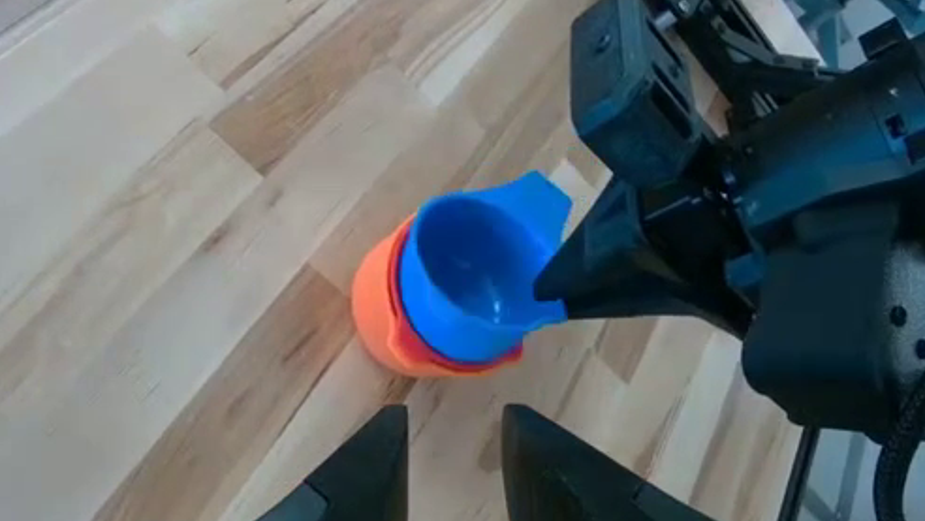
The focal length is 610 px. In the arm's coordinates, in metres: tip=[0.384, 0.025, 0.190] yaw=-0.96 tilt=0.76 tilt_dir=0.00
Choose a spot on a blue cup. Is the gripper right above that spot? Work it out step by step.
Blue cup: at (472, 273)
Spot straight below the gripper: (221, 466)
Error right in the image: about 0.101 m
Error up in the image: about 0.092 m
Image right, in the arm's axes = (cos(yaw), sin(yaw)) = (cos(-0.96), sin(-0.96)) = (0.574, -0.819)
Image up, in the arm's axes = (-sin(yaw), cos(yaw)) = (0.819, 0.574)
Move = error right * image right + error up * image up = 0.101 * (0.574, -0.819) + 0.092 * (0.819, 0.574) = (0.133, -0.030) m
Goal = tip + move = (0.384, 0.025) + (0.133, -0.030) = (0.517, -0.005) m
Length of the move = sqrt(0.133^2 + (-0.030)^2) = 0.136 m
Lined up (within 0.02 m)? 0.136 >= 0.02, so no
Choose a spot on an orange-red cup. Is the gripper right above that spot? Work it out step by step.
Orange-red cup: at (388, 333)
Spot straight below the gripper: (221, 466)
Error right in the image: about 0.063 m
Error up in the image: about 0.060 m
Image right, in the arm's axes = (cos(yaw), sin(yaw)) = (cos(-0.96), sin(-0.96)) = (0.574, -0.819)
Image up, in the arm's axes = (-sin(yaw), cos(yaw)) = (0.819, 0.574)
Move = error right * image right + error up * image up = 0.063 * (0.574, -0.819) + 0.060 * (0.819, 0.574) = (0.085, -0.017) m
Goal = tip + move = (0.384, 0.025) + (0.085, -0.017) = (0.469, 0.008) m
Length of the move = sqrt(0.085^2 + (-0.017)^2) = 0.087 m
Lined up (within 0.02 m)? 0.087 >= 0.02, so no
